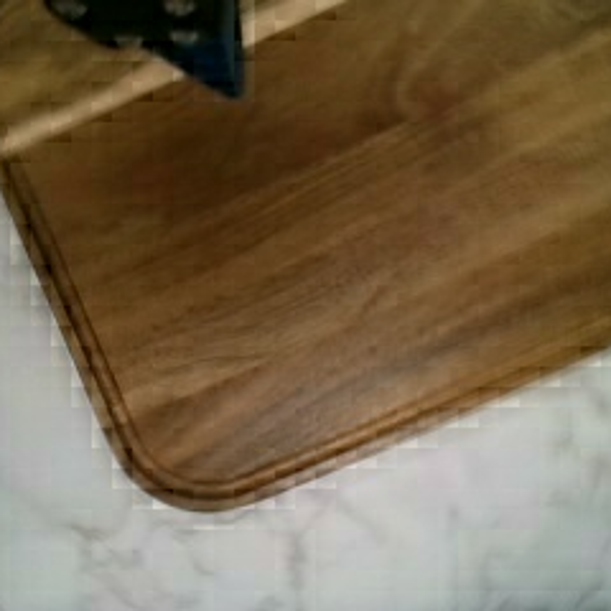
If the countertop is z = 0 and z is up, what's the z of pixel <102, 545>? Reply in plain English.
It's 0.0 cm up.
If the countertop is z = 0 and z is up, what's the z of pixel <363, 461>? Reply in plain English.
It's 0.0 cm up.
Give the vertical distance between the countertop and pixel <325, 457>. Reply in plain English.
It's 1.6 cm up.
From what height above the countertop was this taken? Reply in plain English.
It's 42.0 cm up.
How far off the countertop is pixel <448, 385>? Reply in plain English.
It's 1.6 cm up.
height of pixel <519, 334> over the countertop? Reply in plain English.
Its height is 1.5 cm.
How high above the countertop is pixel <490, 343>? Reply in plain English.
It's 1.6 cm up.
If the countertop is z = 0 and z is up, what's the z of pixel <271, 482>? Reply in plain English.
It's 1.8 cm up.
